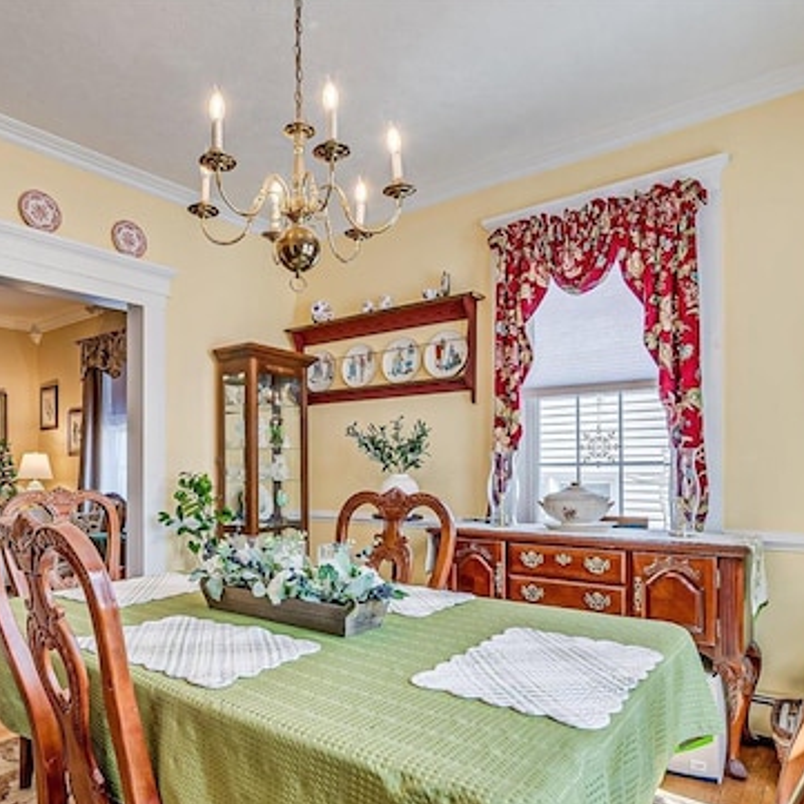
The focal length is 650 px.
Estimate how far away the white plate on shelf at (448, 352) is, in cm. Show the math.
Edges: (445, 331), (445, 378)
True span ≈ 27.8 cm
Span in the image = 378 - 331 = 47 px
Depth = focal length × true span / span in the image = 650 × 27.8 / 47 = 384.5 cm
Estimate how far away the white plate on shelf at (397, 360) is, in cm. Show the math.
Edges: (399, 338), (399, 382)
True span ≈ 27.4 cm
Span in the image = 382 - 338 = 44 px
Depth = focal length × true span / span in the image = 650 × 27.4 / 44 = 404.8 cm
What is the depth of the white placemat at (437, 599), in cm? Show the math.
Edges: (398, 587), (473, 599)
True span ≈ 22.1 cm
Span in the image = √((473 - 398)² + (599 - 587)²) = 76 px
Depth = focal length × true span / span in the image = 650 × 22.1 / 76 = 189.0 cm
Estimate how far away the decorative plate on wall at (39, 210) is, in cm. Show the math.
Edges: (17, 211), (61, 211)
True span ≈ 22.1 cm
Span in the image = 61 - 17 = 44 px
Depth = focal length × true span / span in the image = 650 × 22.1 / 44 = 326.5 cm
